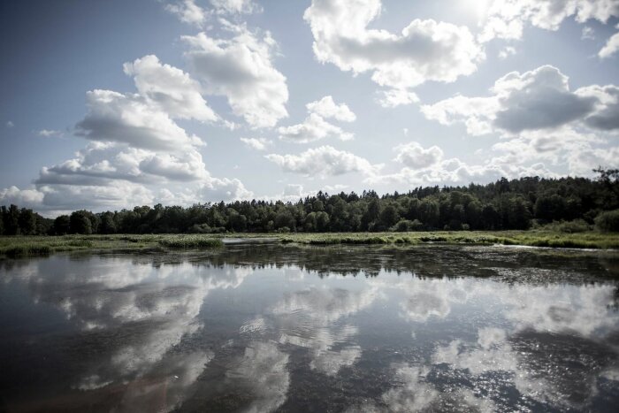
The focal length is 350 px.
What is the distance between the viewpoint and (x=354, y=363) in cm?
1016

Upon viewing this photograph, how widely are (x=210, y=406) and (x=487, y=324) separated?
438 inches

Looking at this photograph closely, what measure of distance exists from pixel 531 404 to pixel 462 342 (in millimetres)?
3994

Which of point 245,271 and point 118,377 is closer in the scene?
point 118,377

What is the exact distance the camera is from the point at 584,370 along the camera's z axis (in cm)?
953

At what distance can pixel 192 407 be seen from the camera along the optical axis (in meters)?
7.81

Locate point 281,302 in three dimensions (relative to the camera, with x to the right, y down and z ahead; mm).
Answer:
(-1452, 4977, 18047)

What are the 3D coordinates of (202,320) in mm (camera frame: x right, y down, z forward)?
(-4593, 4877, 14805)

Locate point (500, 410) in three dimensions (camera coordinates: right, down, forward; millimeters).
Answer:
(4200, 4482, 7598)

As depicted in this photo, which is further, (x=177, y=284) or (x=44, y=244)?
(x=44, y=244)

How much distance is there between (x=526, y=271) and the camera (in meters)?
26.2

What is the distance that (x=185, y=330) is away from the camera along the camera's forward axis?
13.4 metres

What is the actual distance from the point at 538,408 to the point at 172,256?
4199 centimetres

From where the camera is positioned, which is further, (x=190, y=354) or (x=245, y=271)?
(x=245, y=271)

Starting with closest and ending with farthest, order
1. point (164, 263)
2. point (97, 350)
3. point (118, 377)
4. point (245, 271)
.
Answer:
1. point (118, 377)
2. point (97, 350)
3. point (245, 271)
4. point (164, 263)

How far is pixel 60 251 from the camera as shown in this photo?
164ft

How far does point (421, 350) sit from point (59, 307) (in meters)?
17.5

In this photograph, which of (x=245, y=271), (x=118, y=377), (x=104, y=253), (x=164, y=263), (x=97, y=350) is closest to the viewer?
(x=118, y=377)

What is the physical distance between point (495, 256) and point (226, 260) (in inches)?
1170

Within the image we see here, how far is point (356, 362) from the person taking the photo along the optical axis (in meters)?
10.2

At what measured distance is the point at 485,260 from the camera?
3453 centimetres

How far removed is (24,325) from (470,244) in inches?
2307

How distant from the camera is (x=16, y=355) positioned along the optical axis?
1130 cm
